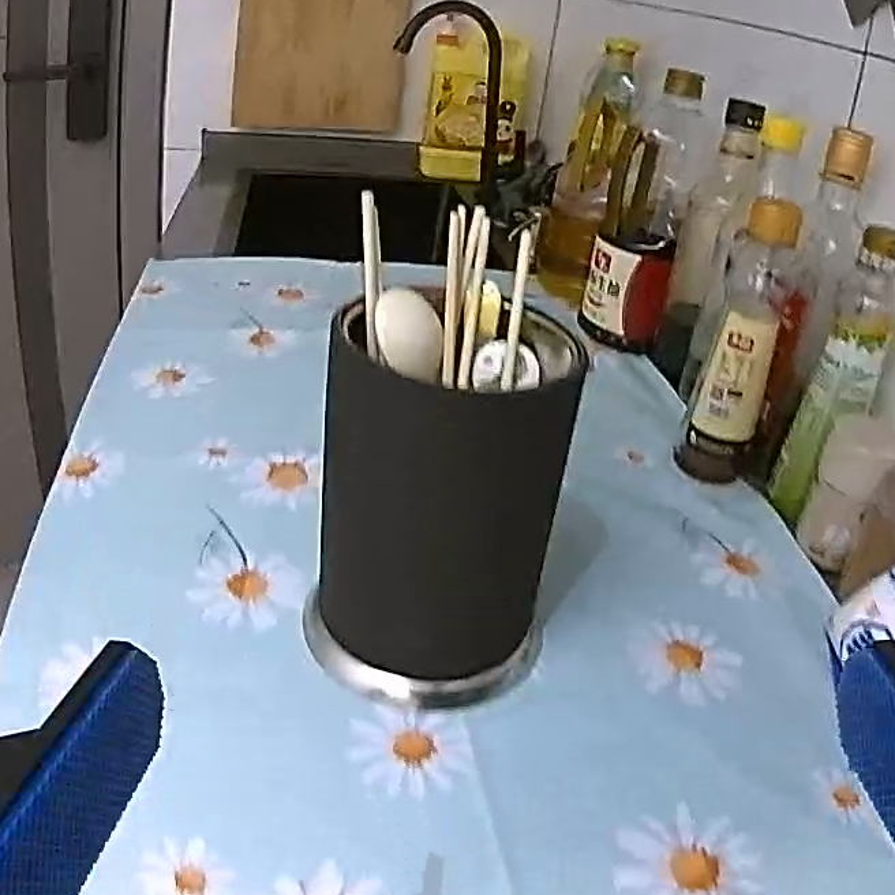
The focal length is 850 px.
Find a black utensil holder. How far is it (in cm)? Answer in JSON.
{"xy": [442, 509], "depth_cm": 32.7}
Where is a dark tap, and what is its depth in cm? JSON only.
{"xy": [493, 89], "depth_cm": 111.4}
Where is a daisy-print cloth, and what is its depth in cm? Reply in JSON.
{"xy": [504, 884], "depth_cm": 29.4}
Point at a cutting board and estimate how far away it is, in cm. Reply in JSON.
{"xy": [329, 14], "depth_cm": 113.4}
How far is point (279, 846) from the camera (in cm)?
29.2
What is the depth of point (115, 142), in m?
1.183
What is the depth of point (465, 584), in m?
0.350
